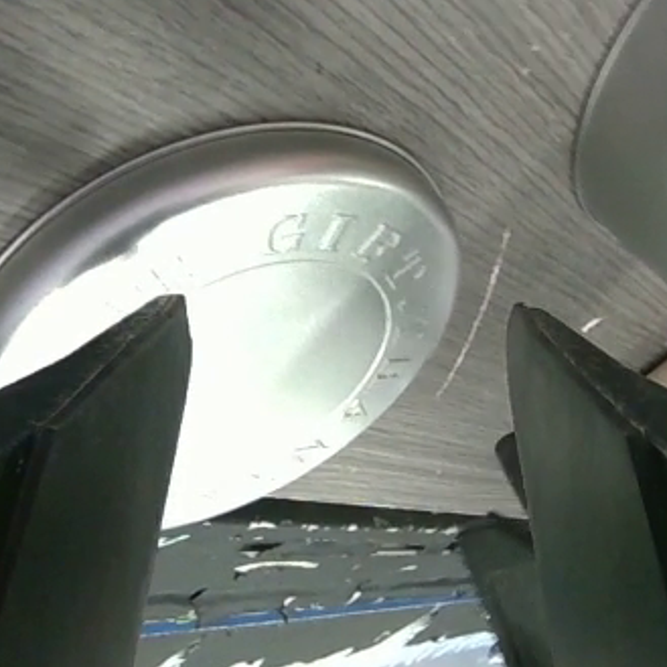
<question>what's the side-to-side gap from the fingers to the lid seen at (305, 240)
I need it in cm. A rough figure will do.</question>
<answer>Left 1cm</answer>
<question>How far forward of the tool tip is the lid seen at (305, 240), along the tool axis? I need it in cm. A rough figure will do.</question>
<answer>Roughly 3cm</answer>
